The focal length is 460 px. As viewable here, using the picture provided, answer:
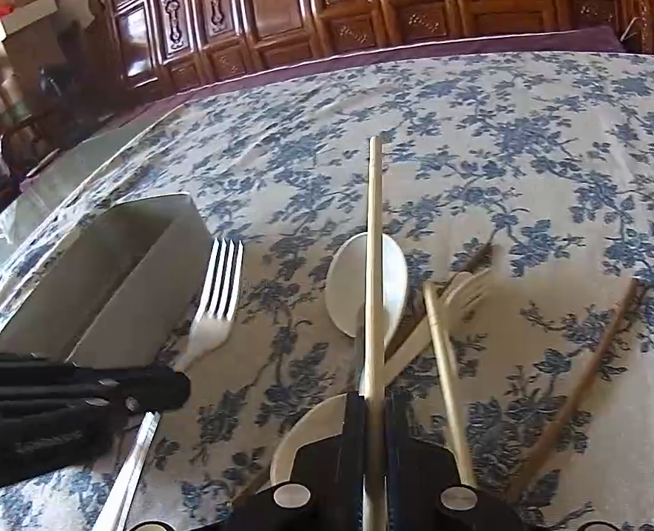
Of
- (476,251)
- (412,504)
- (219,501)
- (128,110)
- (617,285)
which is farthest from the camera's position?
(128,110)

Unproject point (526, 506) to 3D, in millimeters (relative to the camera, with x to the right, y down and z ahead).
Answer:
(76, 94, 148)

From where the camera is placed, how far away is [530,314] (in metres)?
0.220

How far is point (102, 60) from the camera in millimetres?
1760

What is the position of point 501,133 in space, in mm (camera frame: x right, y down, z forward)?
(156, -123, 381)

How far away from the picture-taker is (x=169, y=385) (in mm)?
195

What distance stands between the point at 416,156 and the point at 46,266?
17.22 inches

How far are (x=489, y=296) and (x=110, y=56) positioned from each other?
6.801 ft

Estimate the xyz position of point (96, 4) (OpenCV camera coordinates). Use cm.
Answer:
(-106.2, -117.7, 161.6)

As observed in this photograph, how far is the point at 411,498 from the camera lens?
7.5cm

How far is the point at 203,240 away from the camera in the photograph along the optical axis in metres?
0.334

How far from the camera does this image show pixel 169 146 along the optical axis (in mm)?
651

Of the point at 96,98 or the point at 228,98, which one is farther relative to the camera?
the point at 96,98

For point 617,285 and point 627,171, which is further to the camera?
point 627,171

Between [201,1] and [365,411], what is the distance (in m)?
1.724

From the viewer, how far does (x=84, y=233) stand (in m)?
0.360

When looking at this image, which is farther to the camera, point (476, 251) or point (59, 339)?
point (59, 339)

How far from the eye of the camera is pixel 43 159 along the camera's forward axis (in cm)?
157.8

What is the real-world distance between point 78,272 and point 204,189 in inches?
6.49

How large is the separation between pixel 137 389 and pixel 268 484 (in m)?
0.071

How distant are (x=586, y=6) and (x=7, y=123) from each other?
2.219 m

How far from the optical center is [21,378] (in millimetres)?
167

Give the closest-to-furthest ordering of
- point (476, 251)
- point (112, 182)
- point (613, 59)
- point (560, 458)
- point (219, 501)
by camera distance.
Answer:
point (560, 458)
point (219, 501)
point (476, 251)
point (613, 59)
point (112, 182)
